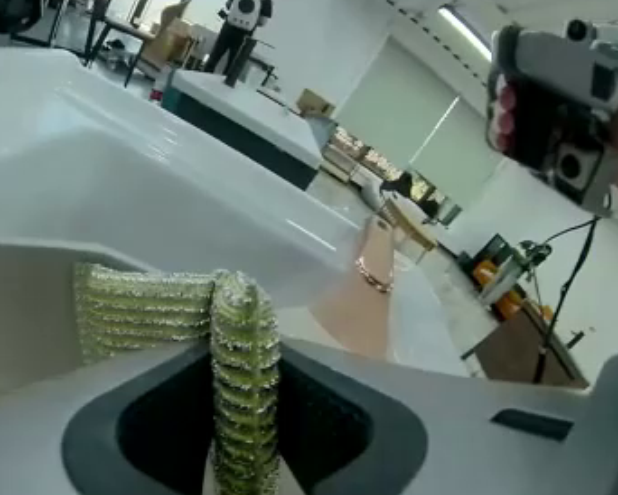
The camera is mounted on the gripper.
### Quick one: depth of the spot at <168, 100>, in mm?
513 millimetres

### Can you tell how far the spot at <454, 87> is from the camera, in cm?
407.6 centimetres

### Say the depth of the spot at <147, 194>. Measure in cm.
17.7 centimetres

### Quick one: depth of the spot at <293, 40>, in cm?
337.1 centimetres

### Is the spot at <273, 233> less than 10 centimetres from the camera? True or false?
false

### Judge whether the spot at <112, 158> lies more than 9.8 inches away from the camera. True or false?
false

